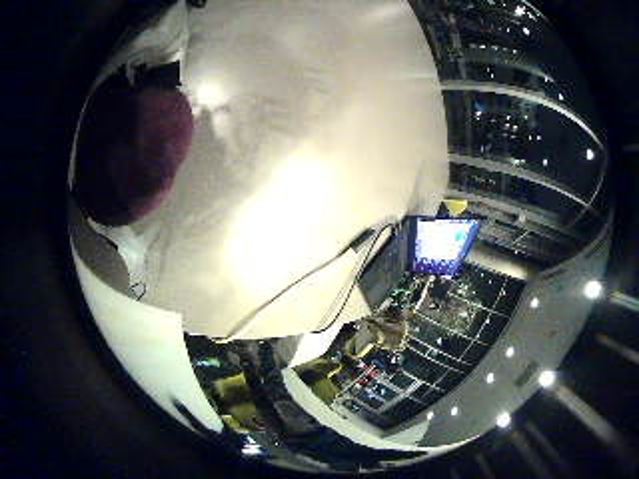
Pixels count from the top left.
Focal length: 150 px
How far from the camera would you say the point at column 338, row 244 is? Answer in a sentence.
The z-distance from the camera to the point at column 338, row 244 is 9.8 in.
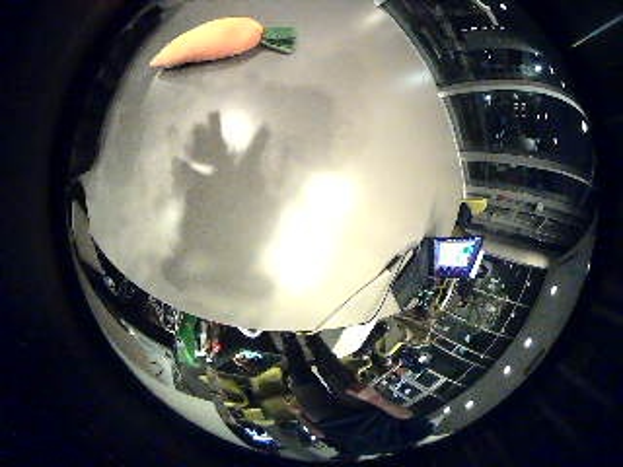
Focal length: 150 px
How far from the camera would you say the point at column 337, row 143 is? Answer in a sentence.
The z-distance from the camera to the point at column 337, row 143 is 9.7 in.
